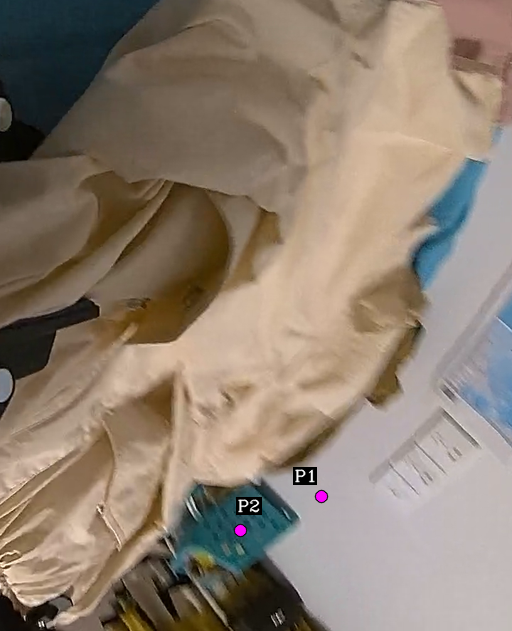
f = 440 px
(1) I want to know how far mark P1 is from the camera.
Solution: 95.8 centimetres
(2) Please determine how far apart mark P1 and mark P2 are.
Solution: 23.4 centimetres
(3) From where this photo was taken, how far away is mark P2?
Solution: 103.0 centimetres
